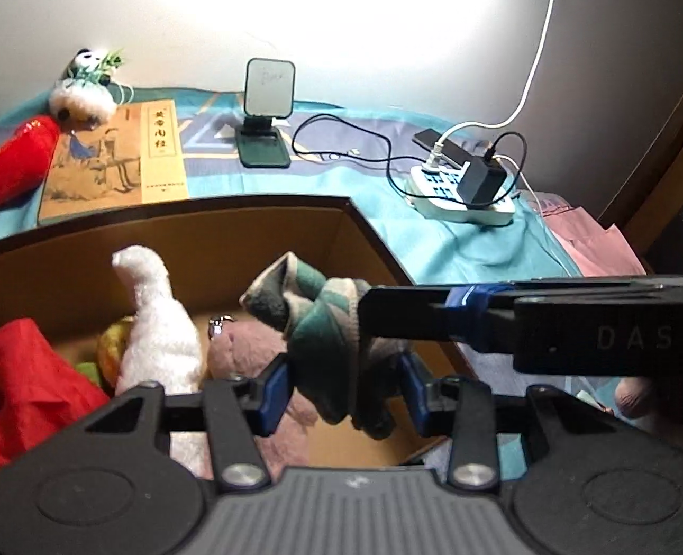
Q1. What depth does the camera see the power strip near 458,188 at?
A1. 52.4 cm.

Q2. What depth does the camera see the white plush near 158,326 at?
A2. 22.4 cm.

Q3. What depth does the camera see the spot at pixel 579,7 at?
A3. 58.6 cm.

Q4. What depth does the camera see the tan book near 116,162 at?
A4. 41.1 cm.

Q5. What depth does the camera see the pink plush near 243,347 at?
A5. 26.1 cm.

Q6. What depth does the camera see the red cloth near 31,379 at?
A6. 16.8 cm.

Q7. What distance is the spot at pixel 228,291 from the camera at?
A7. 34.2 cm.

